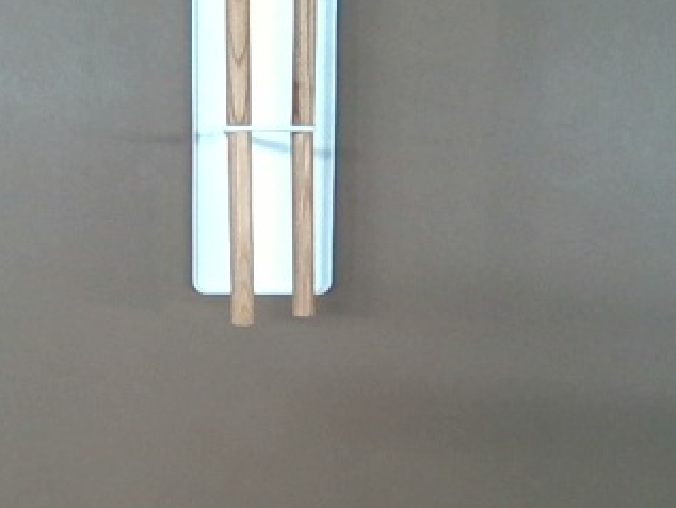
> how far away is the spot at 67,18 from the camera in this shot
(in m) A rough figure will do. Leave out the unit.
0.60
> how far away is the spot at 425,421 from the camera in this shot
(in m) A rough figure will do. Leave out the unit.
0.66
> how far away is the spot at 647,22 from the camera in this shot
(in m) A rough figure will do. Leave out the unit.
0.64
> how far away is the spot at 338,148 from the camera in this shot
(in m) A rough figure will do. Leave out the unit.
0.63
> how far away is the spot at 201,150 from the camera in this shot
(in m) A rough figure will do. Leave out the unit.
0.60
> how far away is the spot at 137,393 from the camera in this shot
(in m) A rough figure will do. Leave out the unit.
0.63
